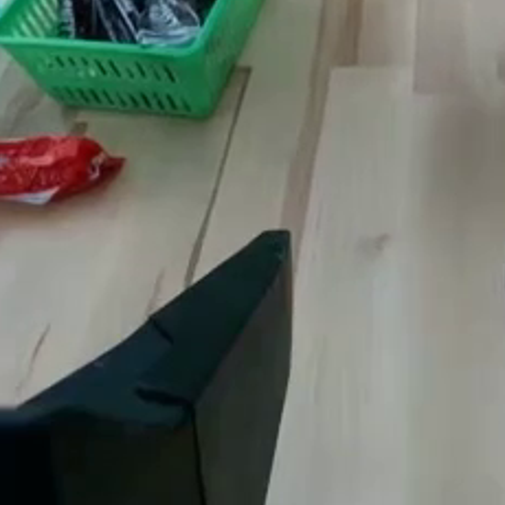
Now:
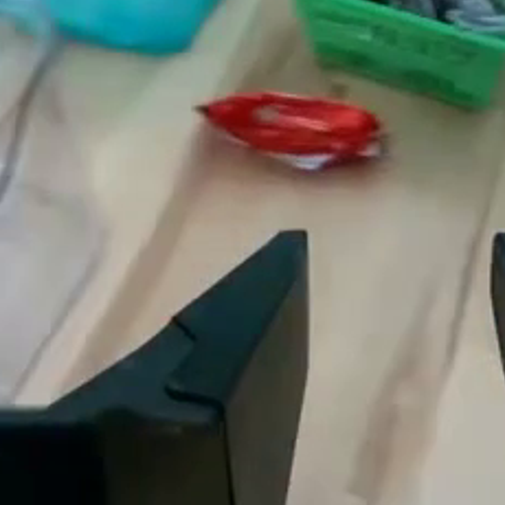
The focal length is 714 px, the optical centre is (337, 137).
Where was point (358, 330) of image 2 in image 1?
[90, 337]
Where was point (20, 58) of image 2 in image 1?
out of view
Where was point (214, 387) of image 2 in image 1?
on the gripper
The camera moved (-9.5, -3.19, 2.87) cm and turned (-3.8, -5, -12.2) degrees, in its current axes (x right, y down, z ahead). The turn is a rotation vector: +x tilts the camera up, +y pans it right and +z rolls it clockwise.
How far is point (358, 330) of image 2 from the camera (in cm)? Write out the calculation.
In image 1: (90, 337)
Lens distortion: small
Without the rotation = (90, 337) rotated by (3.8, 5, 12.2) degrees = (130, 235)
Shift in x = 130 - 358 = -228 px
Pixels from centre = 130 - 337 = -207 px
Depth = (focal length * move right - pixels from centre * move ahead) / shift = (714 * (-9.5) - (-207) * 2.87) / (-228) = (-6783 - (-594.09)) / (-228) = -6188.91 / (-228) = 27.1 cm
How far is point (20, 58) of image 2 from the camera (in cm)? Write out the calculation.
In image 1: out of view, so can't triangulate
Depth by eye: about 36.5 cm
